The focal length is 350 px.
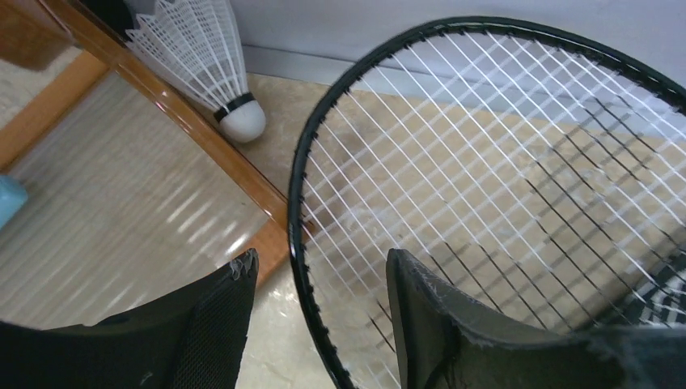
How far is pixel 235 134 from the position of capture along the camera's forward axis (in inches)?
7.72

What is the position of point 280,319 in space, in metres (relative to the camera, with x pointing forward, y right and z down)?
(0.198, -0.039, 0.069)

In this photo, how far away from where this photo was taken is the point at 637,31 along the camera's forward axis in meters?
0.158

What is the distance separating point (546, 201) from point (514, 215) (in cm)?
1.9

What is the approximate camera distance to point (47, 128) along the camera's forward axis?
0.217 m

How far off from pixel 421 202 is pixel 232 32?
0.470 ft

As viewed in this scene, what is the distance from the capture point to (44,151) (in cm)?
21.8

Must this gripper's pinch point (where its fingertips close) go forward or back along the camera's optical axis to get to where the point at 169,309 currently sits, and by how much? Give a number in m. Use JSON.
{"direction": "back", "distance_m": 0.068}

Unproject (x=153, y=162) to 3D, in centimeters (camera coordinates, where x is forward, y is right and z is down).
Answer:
(21.4, -12.1, -2.2)

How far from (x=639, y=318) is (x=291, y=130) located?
0.209 metres

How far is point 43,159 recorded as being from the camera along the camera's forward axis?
0.217 m

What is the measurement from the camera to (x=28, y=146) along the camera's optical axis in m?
0.214

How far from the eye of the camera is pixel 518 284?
186 millimetres

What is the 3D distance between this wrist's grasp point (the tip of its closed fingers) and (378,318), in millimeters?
65

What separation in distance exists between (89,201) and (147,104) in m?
0.070

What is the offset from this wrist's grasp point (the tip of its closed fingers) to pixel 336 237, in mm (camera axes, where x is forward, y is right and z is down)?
(54, 1, -2)

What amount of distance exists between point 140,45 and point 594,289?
0.269 metres

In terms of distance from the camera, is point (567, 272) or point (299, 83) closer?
point (567, 272)

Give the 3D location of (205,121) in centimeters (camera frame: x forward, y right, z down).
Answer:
(18.7, -7.7, -4.2)

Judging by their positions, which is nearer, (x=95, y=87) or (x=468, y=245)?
(x=468, y=245)

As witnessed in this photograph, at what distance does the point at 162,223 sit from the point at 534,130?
22.5cm

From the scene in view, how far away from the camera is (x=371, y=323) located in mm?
192

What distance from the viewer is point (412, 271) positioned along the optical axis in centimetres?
11.6

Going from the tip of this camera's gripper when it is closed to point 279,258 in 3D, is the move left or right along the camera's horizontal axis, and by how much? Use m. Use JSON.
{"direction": "left", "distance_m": 0.028}

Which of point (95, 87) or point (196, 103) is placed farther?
point (95, 87)
